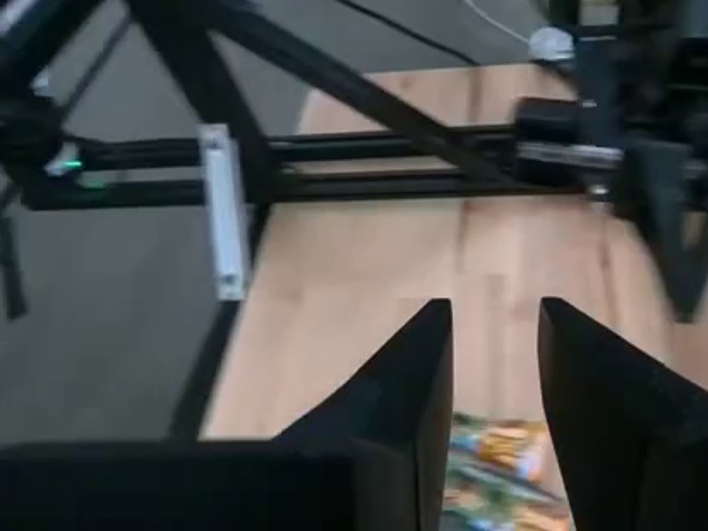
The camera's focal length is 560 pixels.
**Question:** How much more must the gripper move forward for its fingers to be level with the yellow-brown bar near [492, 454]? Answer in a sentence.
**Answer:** The approach-axis offset between the TCP and the yellow-brown bar near [492, 454] is 198 mm.

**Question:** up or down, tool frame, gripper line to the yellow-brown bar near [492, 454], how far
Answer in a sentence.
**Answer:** In the wrist view, the vertical jog that puts the tool tip in line with the yellow-brown bar near [492, 454] is 219 mm down.

